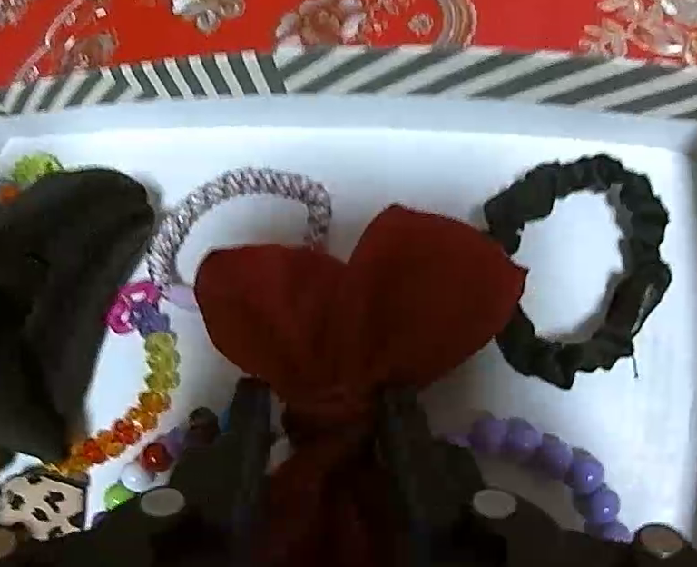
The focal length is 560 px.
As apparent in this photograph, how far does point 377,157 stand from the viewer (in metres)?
0.182

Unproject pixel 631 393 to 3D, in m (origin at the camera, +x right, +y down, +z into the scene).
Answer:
(0.074, 0.030, 0.131)

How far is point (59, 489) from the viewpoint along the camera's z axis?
15.3cm

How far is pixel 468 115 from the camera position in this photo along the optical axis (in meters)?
0.170

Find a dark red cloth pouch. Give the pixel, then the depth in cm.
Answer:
[353, 286], 13.6 cm

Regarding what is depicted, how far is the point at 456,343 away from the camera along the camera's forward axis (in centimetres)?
12.9

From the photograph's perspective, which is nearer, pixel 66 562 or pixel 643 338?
pixel 66 562

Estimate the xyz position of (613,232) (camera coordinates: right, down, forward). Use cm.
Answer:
(7.9, -1.4, 15.1)

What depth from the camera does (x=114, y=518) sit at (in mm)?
74

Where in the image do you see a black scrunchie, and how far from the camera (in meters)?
[589,259], 0.150 meters

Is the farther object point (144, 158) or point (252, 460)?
point (144, 158)

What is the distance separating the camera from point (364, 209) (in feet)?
0.573

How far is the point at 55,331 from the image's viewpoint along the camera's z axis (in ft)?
0.513

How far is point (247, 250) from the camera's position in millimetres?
138

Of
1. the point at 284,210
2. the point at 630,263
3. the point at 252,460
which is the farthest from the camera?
the point at 284,210

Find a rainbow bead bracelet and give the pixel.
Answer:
[162, 363]

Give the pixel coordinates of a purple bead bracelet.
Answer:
(562, 468)

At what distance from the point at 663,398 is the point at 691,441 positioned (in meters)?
0.014

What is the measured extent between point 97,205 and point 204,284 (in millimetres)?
65

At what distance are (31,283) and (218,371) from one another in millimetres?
65

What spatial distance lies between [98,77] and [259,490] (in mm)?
180
